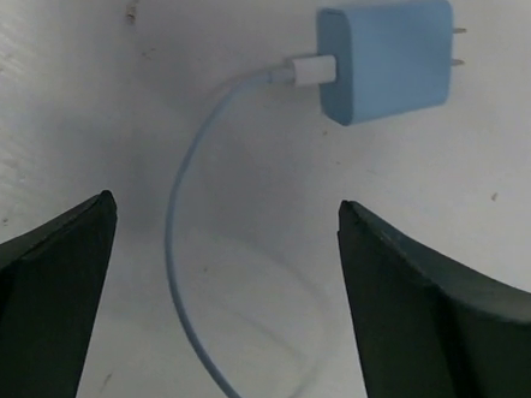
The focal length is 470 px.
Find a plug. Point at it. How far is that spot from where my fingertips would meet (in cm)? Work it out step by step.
Where the fingertips would meet: pixel (225, 208), depth ≈ 14.9 cm
Plug: pixel (388, 46), depth ≈ 16.4 cm
Ahead = object depth − fingertip depth = 16.4 − 14.9 = 1.5 cm
Right of the fingertips ≈ 5.6 cm
Down from the fingertips ≈ -5.5 cm
Distance = √(ahead² + right² + down²) = √(1.5² + 5.6² + (-5.5)²) = 8.0 cm
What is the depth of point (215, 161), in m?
0.185
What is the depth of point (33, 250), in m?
0.097
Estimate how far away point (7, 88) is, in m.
0.155
